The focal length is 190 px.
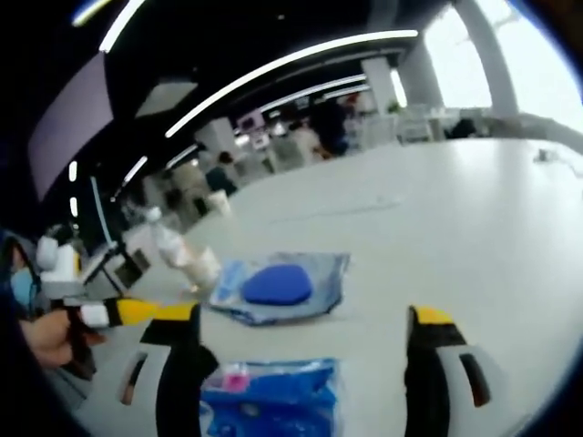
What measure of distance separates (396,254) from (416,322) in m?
0.198

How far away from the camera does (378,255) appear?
0.269m

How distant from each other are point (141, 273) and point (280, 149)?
7.970 feet

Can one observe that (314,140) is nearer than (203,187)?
Yes

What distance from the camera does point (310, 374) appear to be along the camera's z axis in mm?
143

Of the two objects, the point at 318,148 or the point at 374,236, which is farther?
the point at 318,148

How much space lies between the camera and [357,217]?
38.4 centimetres

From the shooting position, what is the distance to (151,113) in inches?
86.69

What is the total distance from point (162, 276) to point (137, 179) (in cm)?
456.2

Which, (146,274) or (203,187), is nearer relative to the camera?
(146,274)

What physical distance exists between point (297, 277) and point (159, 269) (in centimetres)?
49.1

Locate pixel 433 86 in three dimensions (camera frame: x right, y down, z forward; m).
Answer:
(2.683, -2.751, 2.495)

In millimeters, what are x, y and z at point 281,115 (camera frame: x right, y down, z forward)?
(-337, -1832, 2939)

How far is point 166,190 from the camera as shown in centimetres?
374.5

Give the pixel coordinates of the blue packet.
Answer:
[271, 398]

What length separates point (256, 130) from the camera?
314.8 cm

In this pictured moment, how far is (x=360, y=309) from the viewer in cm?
20.1

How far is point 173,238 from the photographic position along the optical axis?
0.296 m
